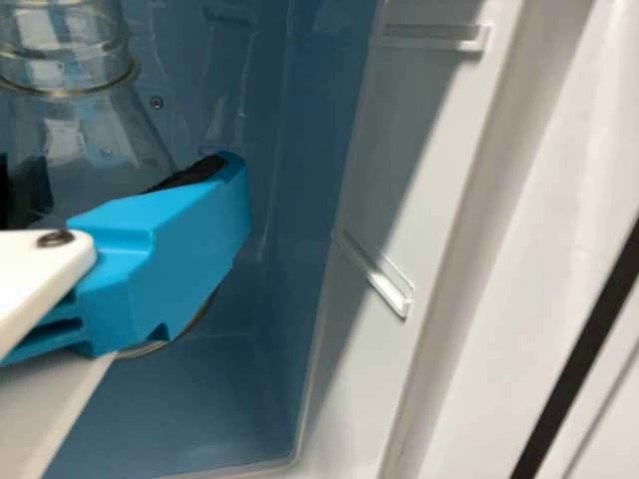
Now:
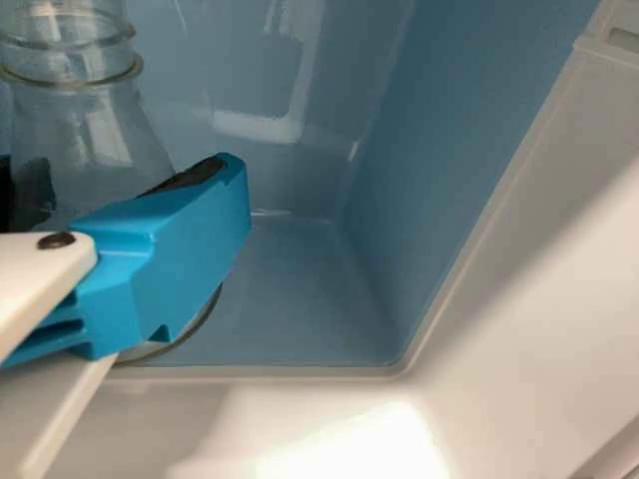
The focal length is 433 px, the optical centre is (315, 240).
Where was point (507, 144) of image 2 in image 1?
[318, 286]
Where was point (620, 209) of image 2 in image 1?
[358, 336]
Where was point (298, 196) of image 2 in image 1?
[220, 315]
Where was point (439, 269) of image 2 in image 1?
[303, 373]
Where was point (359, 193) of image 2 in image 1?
[265, 308]
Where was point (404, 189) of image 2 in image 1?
[284, 308]
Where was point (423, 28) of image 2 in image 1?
[280, 193]
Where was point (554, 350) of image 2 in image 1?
[349, 433]
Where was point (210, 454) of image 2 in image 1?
out of view
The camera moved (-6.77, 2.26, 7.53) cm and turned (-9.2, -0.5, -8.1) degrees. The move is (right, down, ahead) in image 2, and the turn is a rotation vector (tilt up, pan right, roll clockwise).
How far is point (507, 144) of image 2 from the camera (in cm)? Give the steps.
In image 1: (318, 286)
Lens distortion: small
Without the rotation = (318, 286) rotated by (9.2, 0.5, 8.1) degrees = (320, 217)
Disparity in x = 320 - 507 = -187 px
Pixels from centre = 320 - 315 = 5 px
Depth = (focal length × move right - pixels from centre × move ahead) / disparity = (433 × (-6.77) - 5 × 7.53) / (-187) = (-2931.41 - 37.65) / (-187) = -2969.06 / (-187) = 15.9 cm
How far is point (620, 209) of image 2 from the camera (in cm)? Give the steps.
In image 1: (358, 336)
Lens distortion: small
Without the rotation = (358, 336) rotated by (9.2, 0.5, 8.1) degrees = (352, 270)
Disparity in x = 352 - 620 = -268 px
Pixels from centre = 352 - 315 = 37 px
Depth = (focal length × move right - pixels from centre × move ahead) / disparity = (433 × (-6.77) - 37 × 7.53) / (-268) = (-2931.41 - 278.61) / (-268) = -3210.02 / (-268) = 12.0 cm
